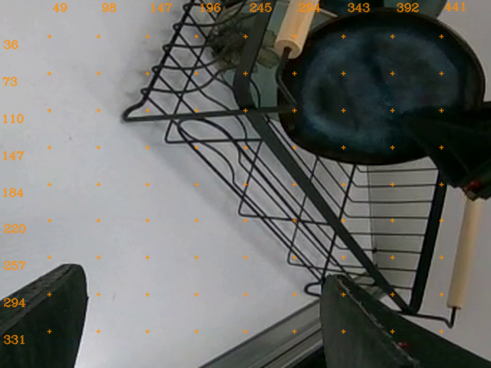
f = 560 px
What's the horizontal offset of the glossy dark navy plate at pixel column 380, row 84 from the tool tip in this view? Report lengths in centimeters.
right by 14.5
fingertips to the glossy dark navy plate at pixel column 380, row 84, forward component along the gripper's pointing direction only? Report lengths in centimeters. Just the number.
33.2
